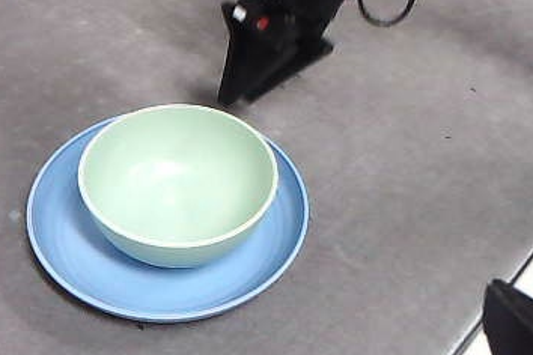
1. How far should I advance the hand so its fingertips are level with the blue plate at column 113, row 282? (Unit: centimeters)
29.2 cm.
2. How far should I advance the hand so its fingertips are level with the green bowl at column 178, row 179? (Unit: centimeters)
37.4 cm.
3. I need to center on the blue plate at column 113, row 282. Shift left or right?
Easy: left.
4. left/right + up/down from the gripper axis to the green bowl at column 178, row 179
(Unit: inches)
To center the green bowl at column 178, row 179 on the tool axis, the gripper moves 1.7 in to the left and 5.6 in down.
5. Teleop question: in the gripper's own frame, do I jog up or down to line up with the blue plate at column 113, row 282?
For pointing at the blue plate at column 113, row 282, the required vertical shift in the gripper frame is down.
